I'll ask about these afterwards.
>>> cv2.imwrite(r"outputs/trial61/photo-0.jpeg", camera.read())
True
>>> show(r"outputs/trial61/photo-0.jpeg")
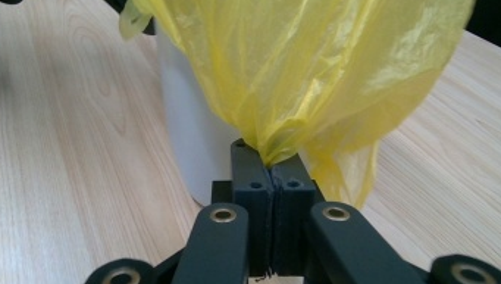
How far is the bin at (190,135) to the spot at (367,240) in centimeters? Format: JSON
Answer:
{"value_cm": 11.1}
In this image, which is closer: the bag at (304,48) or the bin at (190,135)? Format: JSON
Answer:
{"value": "bag"}
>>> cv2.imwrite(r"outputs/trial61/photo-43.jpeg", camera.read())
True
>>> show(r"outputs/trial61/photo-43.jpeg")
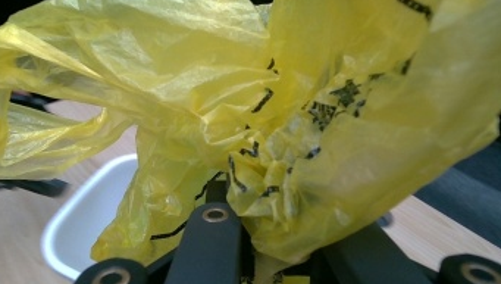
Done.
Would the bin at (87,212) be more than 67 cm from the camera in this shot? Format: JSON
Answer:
{"value": false}
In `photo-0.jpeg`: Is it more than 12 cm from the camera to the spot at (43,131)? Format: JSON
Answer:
{"value": true}
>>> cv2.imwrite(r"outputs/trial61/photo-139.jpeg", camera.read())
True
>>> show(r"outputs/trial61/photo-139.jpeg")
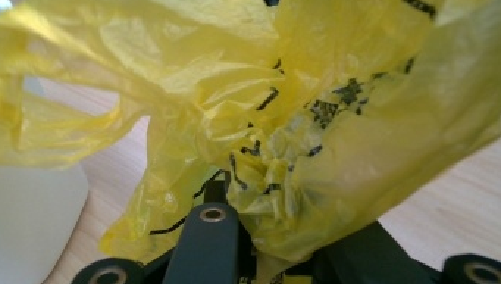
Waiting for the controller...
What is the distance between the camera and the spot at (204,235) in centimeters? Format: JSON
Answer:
{"value_cm": 6.6}
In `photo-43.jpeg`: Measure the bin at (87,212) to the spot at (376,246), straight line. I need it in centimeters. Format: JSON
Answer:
{"value_cm": 43.1}
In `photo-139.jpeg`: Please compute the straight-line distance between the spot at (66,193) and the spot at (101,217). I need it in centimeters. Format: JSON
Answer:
{"value_cm": 4.2}
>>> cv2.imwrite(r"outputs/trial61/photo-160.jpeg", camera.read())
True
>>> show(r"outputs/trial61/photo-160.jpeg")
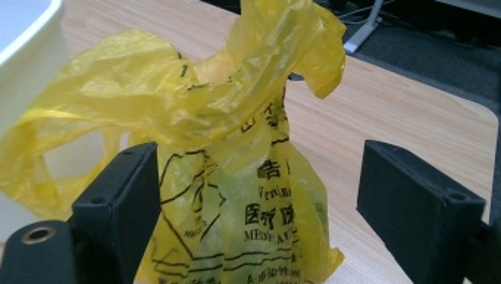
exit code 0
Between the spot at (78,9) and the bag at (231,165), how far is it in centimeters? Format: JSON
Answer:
{"value_cm": 48.7}
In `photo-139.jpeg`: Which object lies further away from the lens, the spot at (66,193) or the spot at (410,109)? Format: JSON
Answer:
{"value": "spot at (66,193)"}
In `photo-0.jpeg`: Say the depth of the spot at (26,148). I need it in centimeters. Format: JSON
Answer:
{"value_cm": 20.6}
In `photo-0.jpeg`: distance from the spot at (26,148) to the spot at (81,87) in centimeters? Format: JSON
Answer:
{"value_cm": 7.2}
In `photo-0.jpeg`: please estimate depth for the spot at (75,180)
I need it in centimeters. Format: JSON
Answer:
{"value_cm": 19.4}
